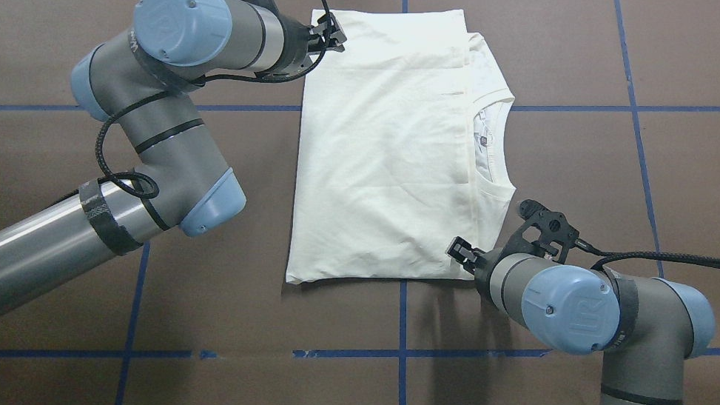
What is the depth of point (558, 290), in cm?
46.0
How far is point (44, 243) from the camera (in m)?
0.493
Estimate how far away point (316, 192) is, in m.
0.817
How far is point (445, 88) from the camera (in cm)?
90.6
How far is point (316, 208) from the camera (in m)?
0.811
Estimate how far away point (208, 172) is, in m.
0.547
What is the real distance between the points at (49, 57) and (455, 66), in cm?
72.9
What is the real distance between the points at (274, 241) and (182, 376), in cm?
22.6
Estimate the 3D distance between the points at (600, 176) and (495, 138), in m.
0.184
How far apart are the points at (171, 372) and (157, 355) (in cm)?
3.5
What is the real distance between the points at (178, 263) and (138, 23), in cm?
44.1
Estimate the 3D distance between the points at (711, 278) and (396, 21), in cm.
68.0
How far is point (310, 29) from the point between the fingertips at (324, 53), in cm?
11.3
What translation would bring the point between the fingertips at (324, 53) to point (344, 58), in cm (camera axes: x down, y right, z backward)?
-2.5, 1.0, -14.4
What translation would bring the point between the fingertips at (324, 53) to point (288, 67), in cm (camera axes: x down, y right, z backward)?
5.1, -1.7, 15.1
